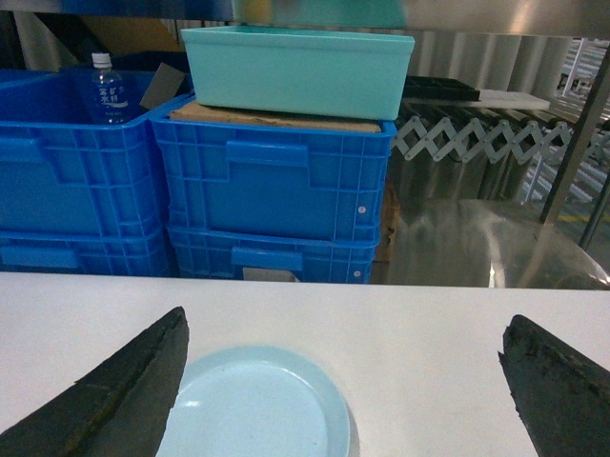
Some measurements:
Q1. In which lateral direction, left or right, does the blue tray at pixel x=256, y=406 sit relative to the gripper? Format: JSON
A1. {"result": "left"}

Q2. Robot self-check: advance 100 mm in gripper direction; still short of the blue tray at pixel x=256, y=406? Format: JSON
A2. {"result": true}

